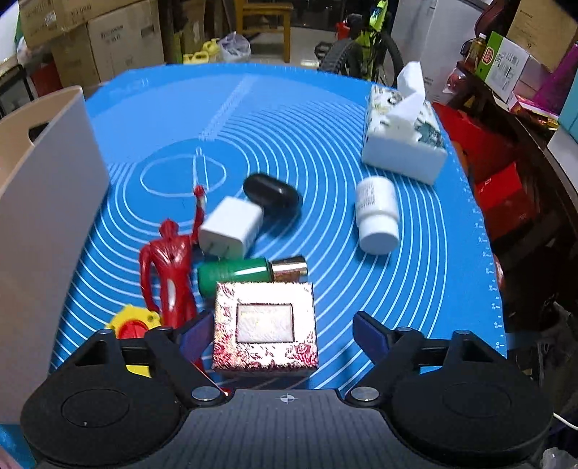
Prompt: how far between the blue table mat at <325, 119> and the patterned box at <265, 326>
[A] 81.2 cm
[B] 48.7 cm
[C] 17.6 cm
[D] 29.3 cm
Response: [D] 29.3 cm

Prompt: Let me check the distance from the spot at <329, 125> to the spot at <268, 314>.
[A] 27.3 cm
[B] 43.9 cm
Response: [A] 27.3 cm

Prompt: Length of the straight line joining the spot at <92, 156> and the spot at <73, 330>?
[A] 7.5 cm
[B] 15.8 cm
Response: [B] 15.8 cm

Prompt: Could you check if the blue table mat at <325, 119> is closer to the camera than 50 cm?
[A] No
[B] Yes
Response: [B] Yes

